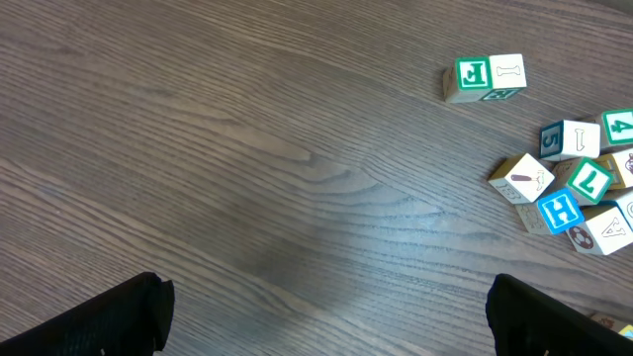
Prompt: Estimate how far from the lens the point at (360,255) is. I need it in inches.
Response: ~11.3in.

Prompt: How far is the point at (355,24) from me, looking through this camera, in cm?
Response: ~31.7cm.

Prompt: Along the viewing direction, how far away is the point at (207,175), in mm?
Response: ~298mm.

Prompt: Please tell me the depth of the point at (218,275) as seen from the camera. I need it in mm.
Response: ~287mm.

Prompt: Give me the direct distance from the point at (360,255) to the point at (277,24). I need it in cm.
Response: ~23.8cm.

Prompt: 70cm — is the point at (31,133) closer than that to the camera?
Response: Yes.

